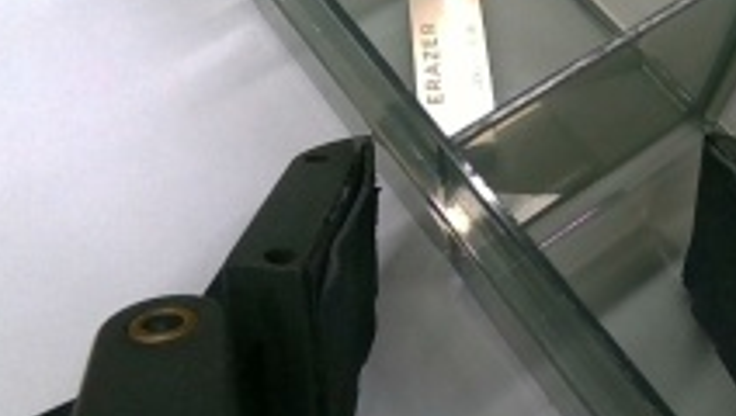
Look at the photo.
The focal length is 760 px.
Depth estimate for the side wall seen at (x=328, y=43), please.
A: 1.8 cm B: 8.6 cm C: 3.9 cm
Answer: B: 8.6 cm
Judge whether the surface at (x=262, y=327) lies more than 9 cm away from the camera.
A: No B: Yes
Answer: A: No
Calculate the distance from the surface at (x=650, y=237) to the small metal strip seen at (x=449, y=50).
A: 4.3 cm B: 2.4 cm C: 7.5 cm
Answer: A: 4.3 cm
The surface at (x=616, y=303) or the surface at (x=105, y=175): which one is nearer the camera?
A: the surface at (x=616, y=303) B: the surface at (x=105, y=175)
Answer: A: the surface at (x=616, y=303)
